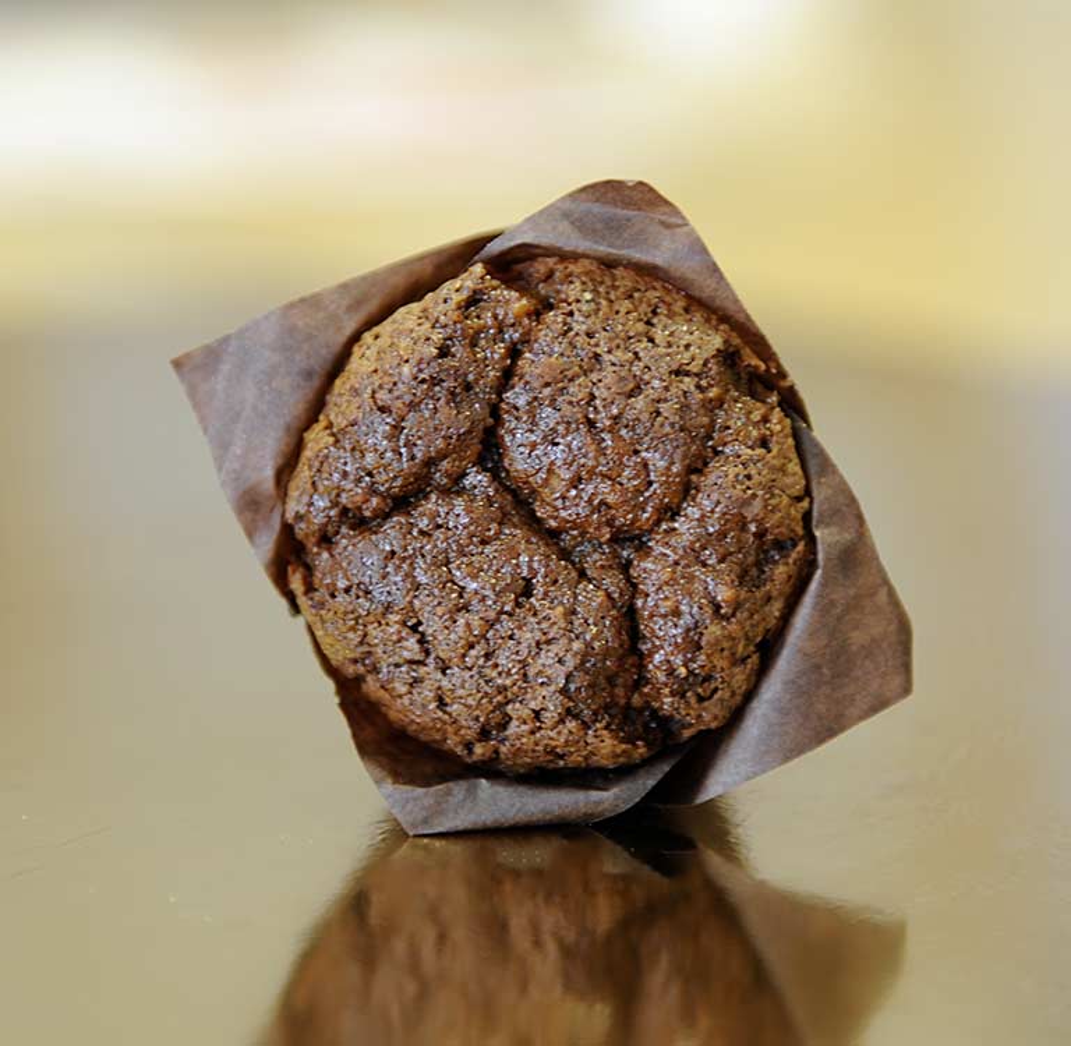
the brown paper wrapper_width: 4 in
the brown paper wrapper distance from lens: 15 in
the chocolate muffin at [550, 518] depth (from camera): 15 in
width of the chocolate muffin at [550, 518]: 3 in
